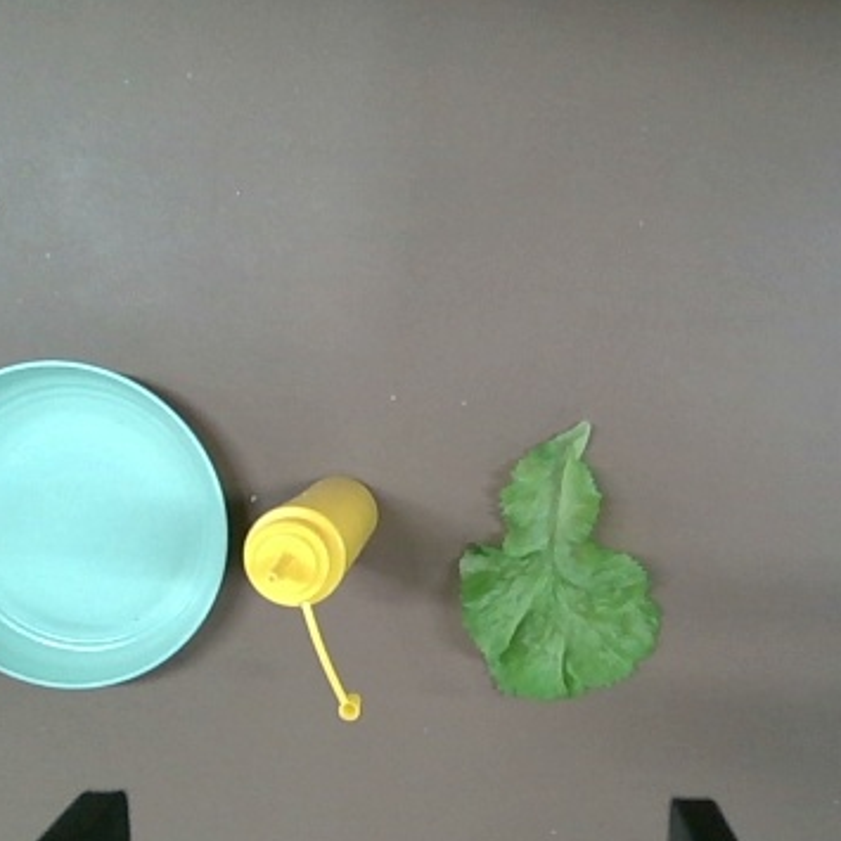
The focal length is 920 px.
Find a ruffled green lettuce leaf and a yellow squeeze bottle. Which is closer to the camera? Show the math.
Ruffled green lettuce leaf: at (565, 588), depth ≈ 55.7 cm
Yellow squeeze bottle: at (311, 543), depth ≈ 41.5 cm
Comparison: 41.5 < 55.7
Closer to the camera: yellow squeeze bottle
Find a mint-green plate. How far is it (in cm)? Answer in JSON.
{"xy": [62, 524], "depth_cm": 56.1}
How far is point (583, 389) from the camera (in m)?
0.550
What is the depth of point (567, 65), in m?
0.524
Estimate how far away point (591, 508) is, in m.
0.547
